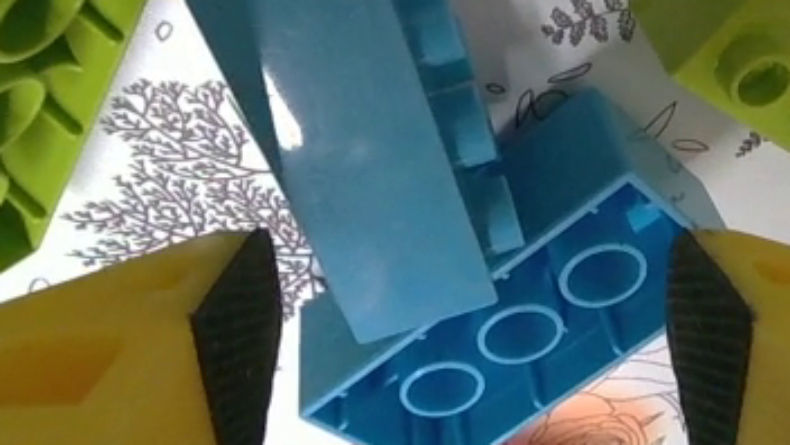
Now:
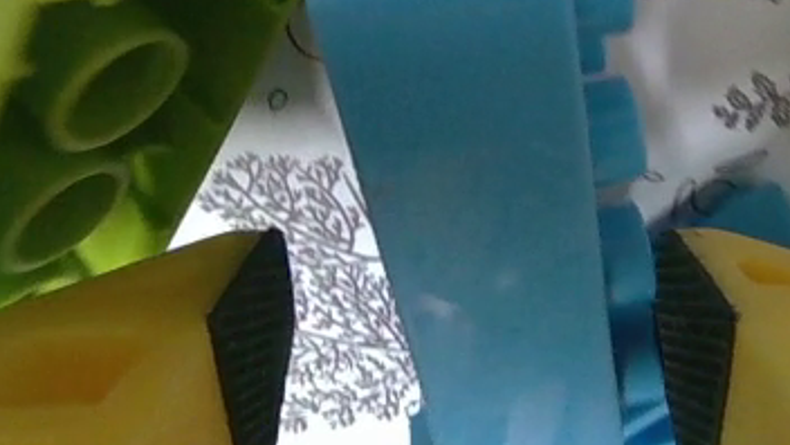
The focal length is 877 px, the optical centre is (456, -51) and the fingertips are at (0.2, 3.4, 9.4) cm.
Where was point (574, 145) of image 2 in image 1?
[392, 40]
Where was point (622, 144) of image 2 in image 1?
[437, 40]
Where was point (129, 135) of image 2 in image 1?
[44, 51]
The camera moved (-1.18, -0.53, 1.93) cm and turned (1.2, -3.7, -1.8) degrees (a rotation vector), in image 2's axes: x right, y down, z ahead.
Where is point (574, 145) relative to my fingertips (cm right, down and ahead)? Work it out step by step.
In image 1: (392, 40)
Lens distortion: small
With the camera's turn undone = (392, 40) rotated by (-1.2, 3.7, 1.8) degrees = (446, 57)
Parallax in x = 446 - 574 = -128 px
Pixels from centre = 446 - 456 = -10 px
Depth = (focal length * move right - pixels from centre * move ahead) / parallax = (877 * (-1.18) - (-10) * 1.93) / (-128) = (-1034.86 - (-19.3)) / (-128) = -1015.56 / (-128) = 7.9 cm
Right of the camera = (x - centre x) * depth / focal length = (574 - 456) * 7.9 / 877 = 1.1 cm
Down from the camera = (y - centre y) * depth / focal length = (145 - (-51)) * 7.9 / 877 = 1.8 cm
From the fingertips = (right, down, depth) - fingertips = (1.1, 1.8, 7.9) - (0.2, 3.4, 9.4) = (0.9, -1.6, -1.5) cm
Would the fingertips close on that exact spot? no
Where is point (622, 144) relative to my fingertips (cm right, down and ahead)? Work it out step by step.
In image 1: (437, 40)
Lens distortion: small
With the camera's turn undone = (437, 40) rotated by (-1.2, 3.7, 1.8) degrees = (491, 59)
Parallax in x = 491 - 622 = -131 px
Pixels from centre = 491 - 456 = 35 px
Depth = (focal length * move right - pixels from centre * move ahead) / parallax = (877 * (-1.18) - 35 * 1.93) / (-131) = (-1034.86 - 67.55) / (-131) = -1102.41 / (-131) = 8.4 cm
Right of the camera = (x - centre x) * depth / focal length = (622 - 456) * 8.4 / 877 = 1.6 cm
Down from the camera = (y - centre y) * depth / focal length = (144 - (-51)) * 8.4 / 877 = 1.9 cm
From the fingertips = (right, down, depth) - fingertips = (1.6, 1.9, 8.4) - (0.2, 3.4, 9.4) = (1.4, -1.5, -1.0) cm
Would the fingertips close on that exact spot? maybe
